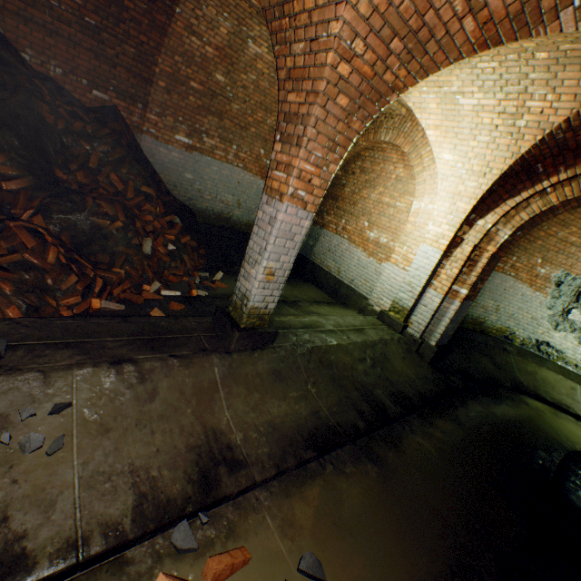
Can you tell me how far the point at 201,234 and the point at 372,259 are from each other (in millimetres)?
4505

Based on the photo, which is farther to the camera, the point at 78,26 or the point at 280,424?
the point at 78,26

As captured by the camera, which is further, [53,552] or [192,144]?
[192,144]

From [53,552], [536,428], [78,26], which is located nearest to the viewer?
[53,552]

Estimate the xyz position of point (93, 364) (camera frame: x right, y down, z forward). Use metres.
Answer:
(-1.73, 0.65, 2.56)

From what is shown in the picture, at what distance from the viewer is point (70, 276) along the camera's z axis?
344cm

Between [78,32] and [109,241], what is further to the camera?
[78,32]

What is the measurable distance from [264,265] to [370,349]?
287cm

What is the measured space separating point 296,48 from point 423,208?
4432mm

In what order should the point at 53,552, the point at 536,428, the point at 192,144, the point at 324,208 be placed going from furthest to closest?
the point at 324,208 → the point at 192,144 → the point at 536,428 → the point at 53,552

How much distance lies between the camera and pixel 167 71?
573cm

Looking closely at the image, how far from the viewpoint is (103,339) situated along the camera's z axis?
9.42 feet

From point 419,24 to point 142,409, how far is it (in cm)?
401

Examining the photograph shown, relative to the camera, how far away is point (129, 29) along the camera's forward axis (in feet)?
16.6

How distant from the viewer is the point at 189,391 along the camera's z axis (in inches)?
114

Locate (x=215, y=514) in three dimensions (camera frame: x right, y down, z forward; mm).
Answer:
(-589, 1759, 2283)

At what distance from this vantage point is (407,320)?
6348 mm

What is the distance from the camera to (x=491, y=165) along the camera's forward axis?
4.76 m

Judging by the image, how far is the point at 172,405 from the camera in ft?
8.96

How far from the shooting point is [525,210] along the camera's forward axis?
4938 millimetres

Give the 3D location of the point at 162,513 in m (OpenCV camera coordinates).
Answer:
(-0.90, 1.57, 2.05)

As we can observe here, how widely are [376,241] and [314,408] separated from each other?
16.7 ft

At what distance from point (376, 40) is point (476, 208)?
13.1 ft
